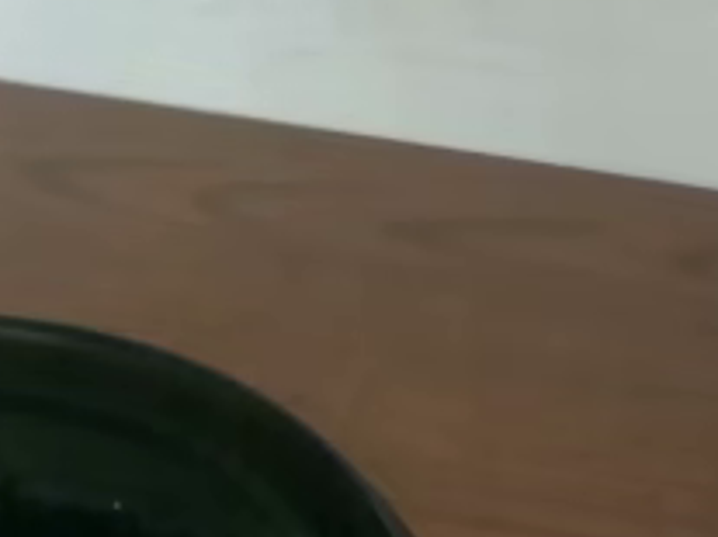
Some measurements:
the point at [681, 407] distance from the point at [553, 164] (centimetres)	22.1
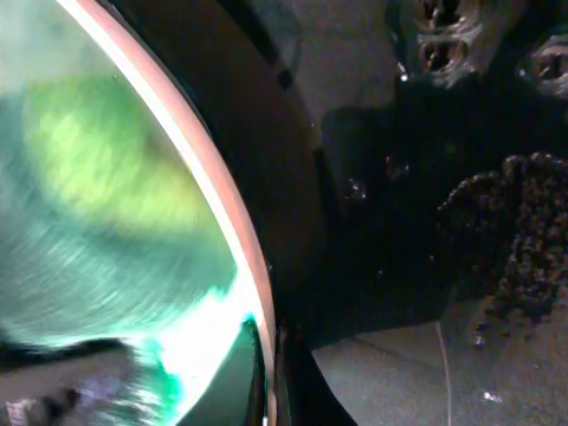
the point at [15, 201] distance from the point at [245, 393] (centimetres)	9.9
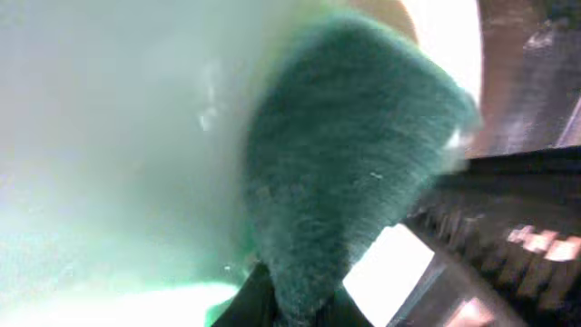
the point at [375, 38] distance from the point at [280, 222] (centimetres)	6.3
